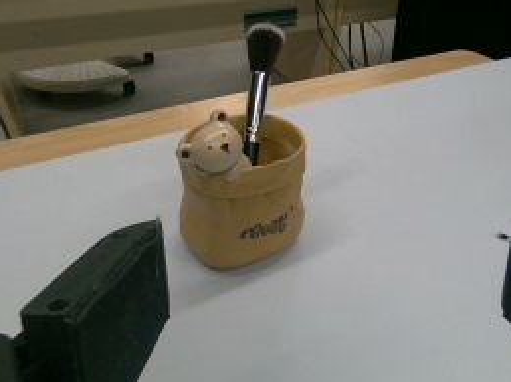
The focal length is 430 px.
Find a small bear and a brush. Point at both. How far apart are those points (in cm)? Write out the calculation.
Small bear: at (210, 153), depth ≈ 22.3 cm
Brush: at (266, 34), depth ≈ 27.3 cm
Offset in the image plane ≈ 8.7 cm
Depth offset = 27.3 - 22.3 = 5.0 cm
Distance = √(offset in the image plane² + depth offset²) = √(8.7² + 5.0²) = 10.0 cm
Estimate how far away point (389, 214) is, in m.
0.340
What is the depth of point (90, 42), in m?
1.290
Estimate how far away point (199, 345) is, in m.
0.243
